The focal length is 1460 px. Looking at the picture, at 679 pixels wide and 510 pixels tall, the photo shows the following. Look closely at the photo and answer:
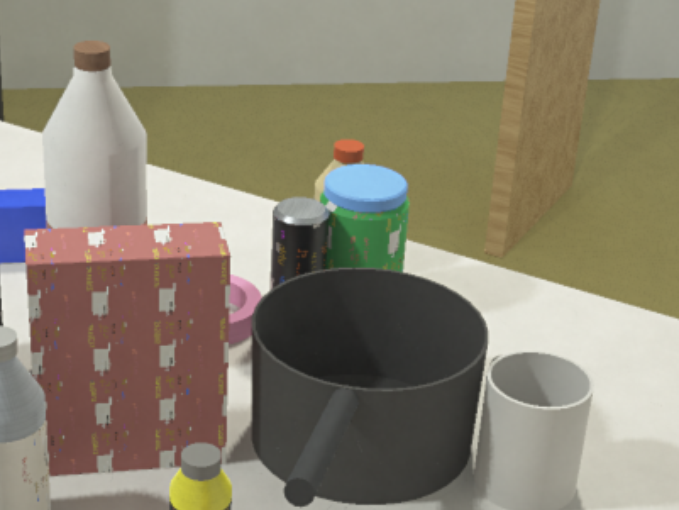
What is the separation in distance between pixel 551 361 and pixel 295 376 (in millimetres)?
223

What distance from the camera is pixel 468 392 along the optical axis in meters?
1.19

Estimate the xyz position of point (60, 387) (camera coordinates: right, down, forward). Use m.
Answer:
(-0.224, 0.106, 1.164)

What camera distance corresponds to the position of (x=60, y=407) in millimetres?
1173

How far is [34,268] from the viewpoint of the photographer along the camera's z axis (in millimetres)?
1109

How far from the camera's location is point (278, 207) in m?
1.37

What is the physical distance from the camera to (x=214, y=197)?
1.68 m

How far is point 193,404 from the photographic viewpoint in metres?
1.20

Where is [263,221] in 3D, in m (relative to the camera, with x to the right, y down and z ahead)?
(-0.085, -0.038, 1.634)

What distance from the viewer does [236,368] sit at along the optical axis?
1365 millimetres

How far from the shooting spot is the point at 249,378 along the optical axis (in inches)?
53.20
